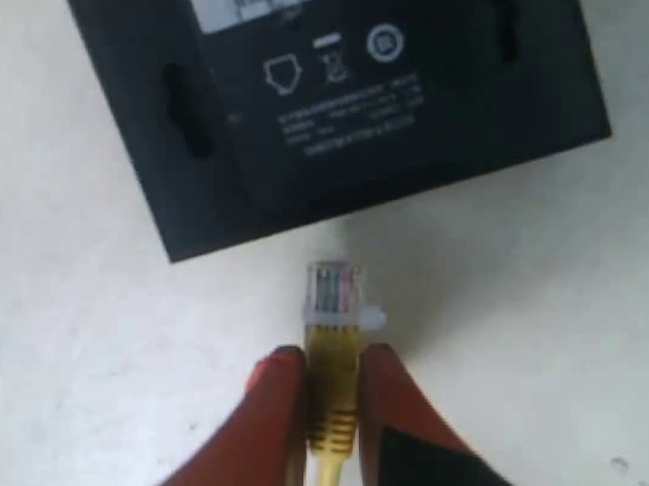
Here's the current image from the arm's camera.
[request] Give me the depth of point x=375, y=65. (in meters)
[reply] 0.10m
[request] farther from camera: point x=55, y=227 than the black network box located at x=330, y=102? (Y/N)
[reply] Y
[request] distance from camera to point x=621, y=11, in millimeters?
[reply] 118mm
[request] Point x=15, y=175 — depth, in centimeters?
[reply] 13cm
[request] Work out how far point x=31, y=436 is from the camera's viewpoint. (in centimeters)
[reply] 15cm
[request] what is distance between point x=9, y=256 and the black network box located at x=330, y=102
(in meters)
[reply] 0.09m
